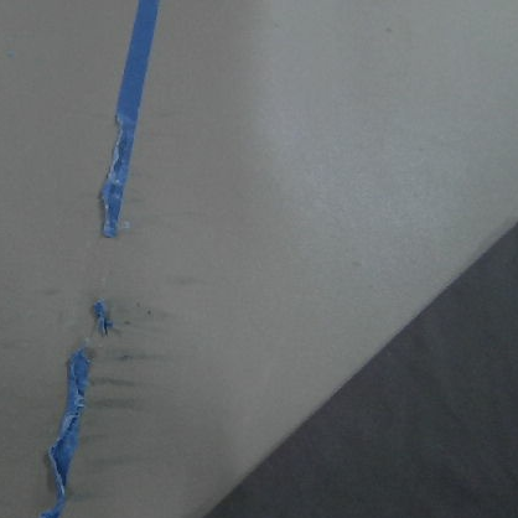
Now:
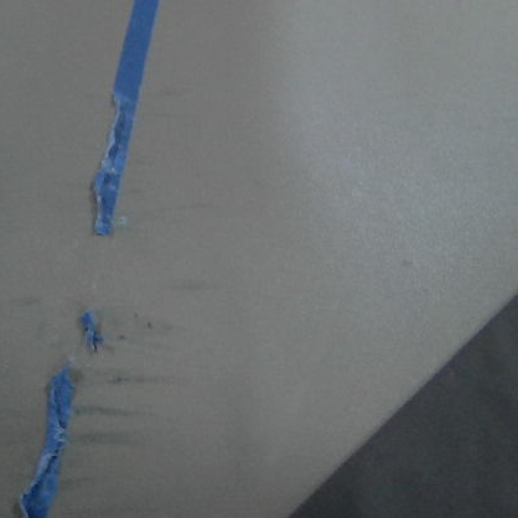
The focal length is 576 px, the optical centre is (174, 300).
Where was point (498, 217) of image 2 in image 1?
[432, 226]
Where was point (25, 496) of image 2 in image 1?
[52, 448]
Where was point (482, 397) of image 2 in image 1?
[412, 372]
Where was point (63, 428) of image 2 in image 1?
[82, 395]
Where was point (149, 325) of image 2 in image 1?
[149, 313]
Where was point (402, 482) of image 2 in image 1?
[347, 438]
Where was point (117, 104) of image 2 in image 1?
[119, 124]
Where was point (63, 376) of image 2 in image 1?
[80, 353]
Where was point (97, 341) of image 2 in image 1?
[107, 325]
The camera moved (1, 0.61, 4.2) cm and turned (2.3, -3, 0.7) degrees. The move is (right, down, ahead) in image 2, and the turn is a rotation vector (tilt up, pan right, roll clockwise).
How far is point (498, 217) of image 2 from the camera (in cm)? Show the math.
Match in image 1: (432, 226)
Lens distortion: small
With the camera's turn undone = (432, 226) rotated by (-2.3, 3, -0.7) degrees = (467, 244)
Shift in x = 467 - 498 = -31 px
Pixels from centre = 467 - 174 = 293 px
Depth = (focal length * move right - pixels from centre * move ahead) / shift = (576 * 1 - 293 * 4.2) / (-31) = (576 - 1230.6) / (-31) = -654.6 / (-31) = 21.1 cm
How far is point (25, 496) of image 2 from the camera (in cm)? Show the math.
Match in image 1: (52, 448)
Lens distortion: small
With the camera's turn undone = (52, 448) rotated by (-2.3, 3, -0.7) degrees = (84, 473)
Shift in x = 84 - 25 = 59 px
Pixels from centre = 84 - 174 = -90 px
Depth = (focal length * move right - pixels from centre * move ahead) / shift = (576 * 1 - (-90) * 4.2) / 59 = (576 - (-378)) / 59 = 954 / 59 = 16.2 cm
